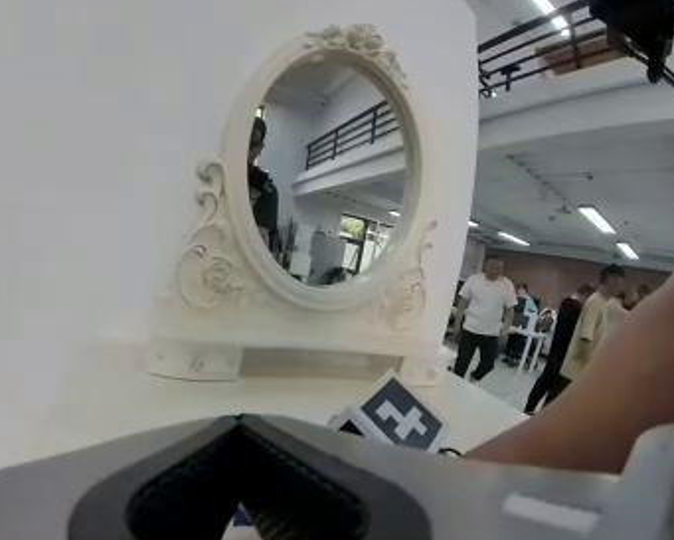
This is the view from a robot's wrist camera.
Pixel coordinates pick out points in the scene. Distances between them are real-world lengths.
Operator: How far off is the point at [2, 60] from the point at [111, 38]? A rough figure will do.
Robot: Approximately 26 cm.
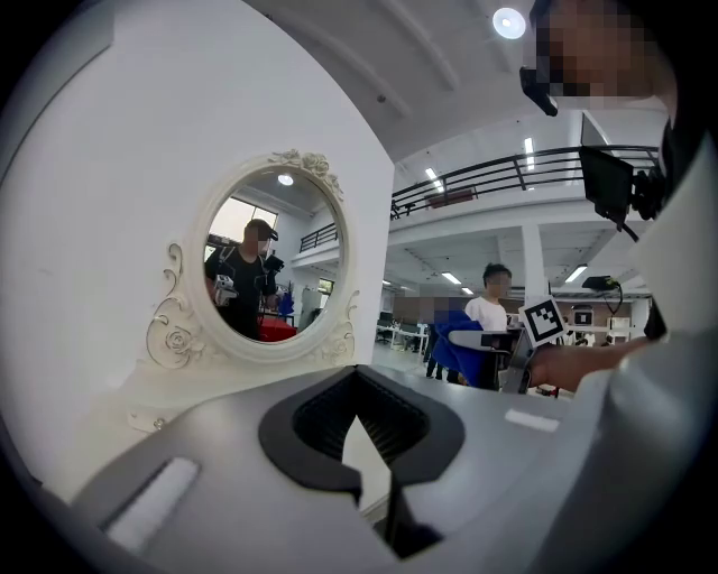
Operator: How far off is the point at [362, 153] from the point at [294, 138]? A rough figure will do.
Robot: Approximately 39 cm.
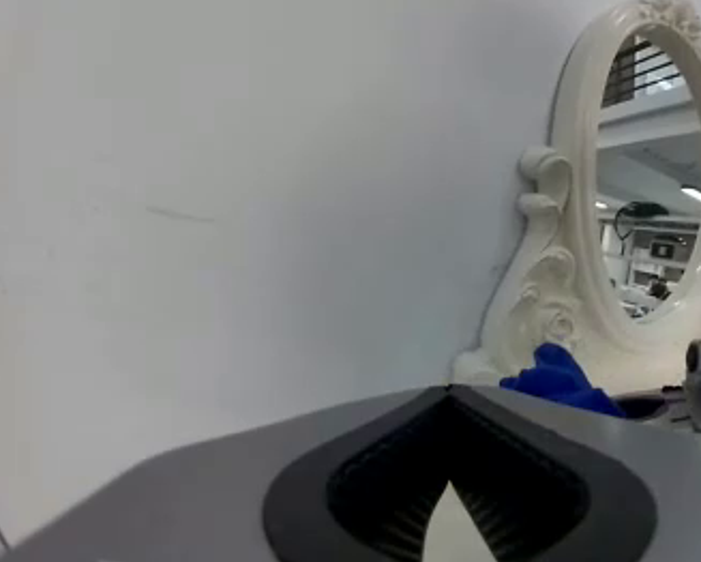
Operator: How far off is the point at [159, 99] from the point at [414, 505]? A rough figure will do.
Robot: Approximately 42 cm.
